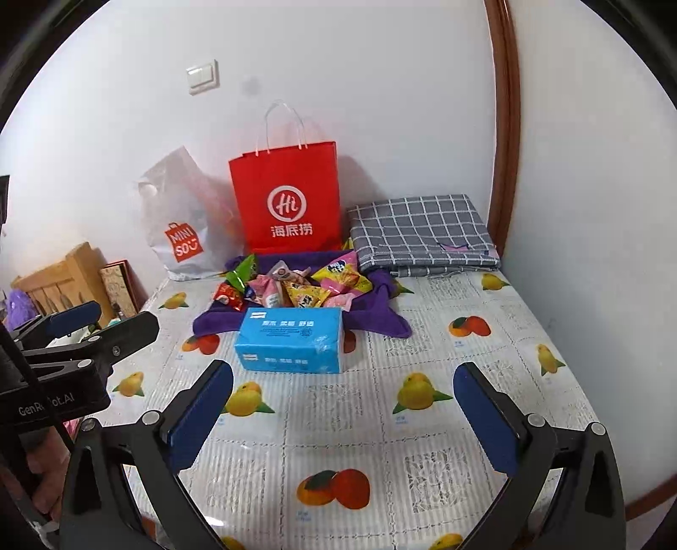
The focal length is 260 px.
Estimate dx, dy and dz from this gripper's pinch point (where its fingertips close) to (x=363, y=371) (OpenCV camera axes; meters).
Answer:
(0.028, 0.088, 0.245)

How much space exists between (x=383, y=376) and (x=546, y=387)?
0.877 ft

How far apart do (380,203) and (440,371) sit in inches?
18.04

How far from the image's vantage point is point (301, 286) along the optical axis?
46.3 cm

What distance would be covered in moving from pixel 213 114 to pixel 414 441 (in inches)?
31.49

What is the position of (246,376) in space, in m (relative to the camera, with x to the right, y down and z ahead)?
(-0.153, 0.138, 0.371)

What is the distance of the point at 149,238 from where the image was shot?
526 mm

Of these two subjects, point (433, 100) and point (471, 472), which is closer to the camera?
point (471, 472)

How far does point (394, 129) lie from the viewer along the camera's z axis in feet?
1.84

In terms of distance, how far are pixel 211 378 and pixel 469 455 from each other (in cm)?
31.2

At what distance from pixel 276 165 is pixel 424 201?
386 millimetres

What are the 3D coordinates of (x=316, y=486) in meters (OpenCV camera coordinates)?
(-0.031, 0.229, 0.236)

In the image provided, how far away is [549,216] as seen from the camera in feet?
1.56

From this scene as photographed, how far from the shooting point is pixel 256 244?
0.59m

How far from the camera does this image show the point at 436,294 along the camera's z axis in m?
0.51

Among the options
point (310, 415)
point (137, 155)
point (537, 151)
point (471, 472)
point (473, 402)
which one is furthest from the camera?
point (137, 155)

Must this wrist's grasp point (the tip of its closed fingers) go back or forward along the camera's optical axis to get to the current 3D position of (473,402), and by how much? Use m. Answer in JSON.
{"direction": "back", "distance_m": 0.039}

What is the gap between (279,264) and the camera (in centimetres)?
46.5

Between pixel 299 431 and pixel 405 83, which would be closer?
pixel 299 431

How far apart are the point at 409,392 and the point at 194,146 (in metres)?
0.75

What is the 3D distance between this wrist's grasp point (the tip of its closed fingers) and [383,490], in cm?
22.2

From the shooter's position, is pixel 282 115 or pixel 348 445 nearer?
pixel 348 445

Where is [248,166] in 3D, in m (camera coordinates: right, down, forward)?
(-0.199, -0.255, 0.477)

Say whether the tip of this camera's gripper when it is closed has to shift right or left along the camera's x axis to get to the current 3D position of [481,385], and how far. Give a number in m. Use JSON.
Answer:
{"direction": "right", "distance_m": 0.053}

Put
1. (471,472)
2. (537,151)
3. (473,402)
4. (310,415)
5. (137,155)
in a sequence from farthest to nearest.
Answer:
(137,155) > (537,151) > (310,415) > (471,472) > (473,402)

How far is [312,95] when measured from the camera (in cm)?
50.3

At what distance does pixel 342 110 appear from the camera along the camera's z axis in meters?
0.53
